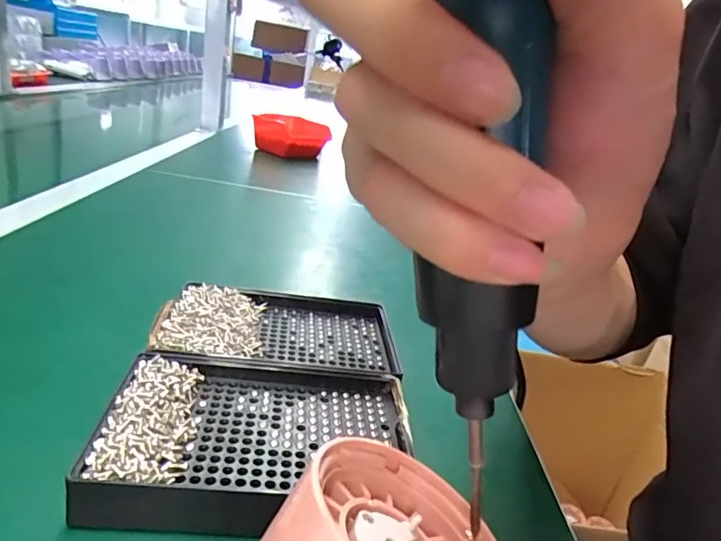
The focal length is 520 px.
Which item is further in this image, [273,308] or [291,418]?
[273,308]

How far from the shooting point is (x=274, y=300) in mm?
357

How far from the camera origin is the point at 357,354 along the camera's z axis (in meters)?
0.316

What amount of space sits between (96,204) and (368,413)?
0.418 meters

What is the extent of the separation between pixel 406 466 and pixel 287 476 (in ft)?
0.222

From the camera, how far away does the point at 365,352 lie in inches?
12.63

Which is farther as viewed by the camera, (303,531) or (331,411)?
(331,411)

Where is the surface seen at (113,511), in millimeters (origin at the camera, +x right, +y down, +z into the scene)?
(-91, 89, 191)

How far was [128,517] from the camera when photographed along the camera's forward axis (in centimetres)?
19.4

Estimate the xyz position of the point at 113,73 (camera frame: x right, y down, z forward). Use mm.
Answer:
(-750, -600, 1574)

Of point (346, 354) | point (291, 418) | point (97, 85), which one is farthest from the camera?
point (97, 85)

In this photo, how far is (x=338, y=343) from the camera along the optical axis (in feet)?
1.063

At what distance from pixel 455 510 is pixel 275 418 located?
0.110m

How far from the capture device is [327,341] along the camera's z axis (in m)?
0.323

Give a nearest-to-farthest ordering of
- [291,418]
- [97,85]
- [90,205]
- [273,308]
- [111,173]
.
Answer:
1. [291,418]
2. [273,308]
3. [90,205]
4. [111,173]
5. [97,85]

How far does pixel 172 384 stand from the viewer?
246 millimetres

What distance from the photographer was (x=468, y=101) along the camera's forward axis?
3.90 inches

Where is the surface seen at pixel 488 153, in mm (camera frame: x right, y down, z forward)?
(25, -23, 101)

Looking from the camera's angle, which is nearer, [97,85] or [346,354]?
[346,354]

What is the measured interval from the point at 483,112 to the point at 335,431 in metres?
0.187

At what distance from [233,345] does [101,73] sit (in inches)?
61.07

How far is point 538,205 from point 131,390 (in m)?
0.202

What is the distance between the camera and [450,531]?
0.528 feet
